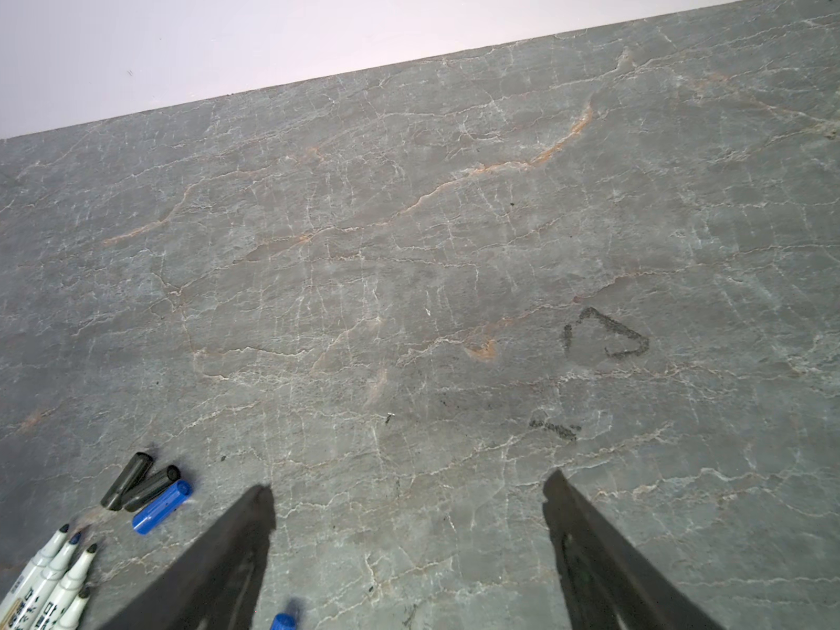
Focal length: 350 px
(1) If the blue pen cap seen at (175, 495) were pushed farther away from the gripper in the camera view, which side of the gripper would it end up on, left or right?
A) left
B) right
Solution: A)
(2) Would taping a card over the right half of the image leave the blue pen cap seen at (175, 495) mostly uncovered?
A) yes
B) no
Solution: A)
